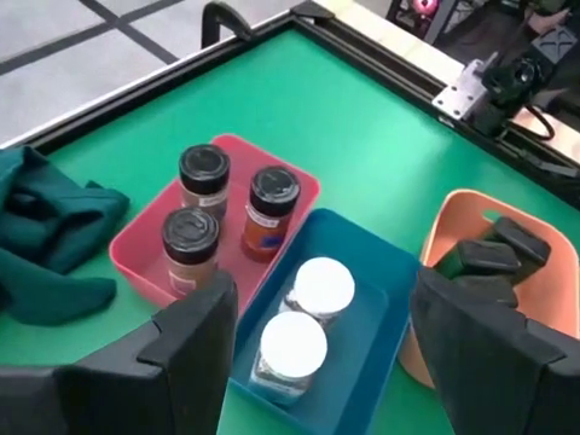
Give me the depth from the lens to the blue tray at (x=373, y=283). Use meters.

0.424

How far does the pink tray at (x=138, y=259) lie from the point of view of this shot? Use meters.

0.379

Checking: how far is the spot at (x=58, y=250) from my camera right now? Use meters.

0.365

